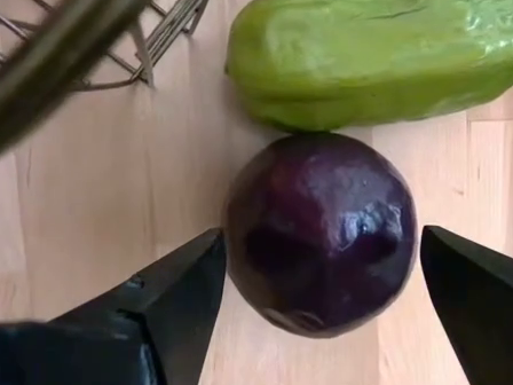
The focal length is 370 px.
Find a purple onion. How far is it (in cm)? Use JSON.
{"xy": [321, 233], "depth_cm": 10.4}
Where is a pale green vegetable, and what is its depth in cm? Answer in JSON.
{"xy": [386, 49], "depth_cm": 11.5}
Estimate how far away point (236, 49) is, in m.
0.117
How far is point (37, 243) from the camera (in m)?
0.142
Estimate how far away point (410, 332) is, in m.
0.178
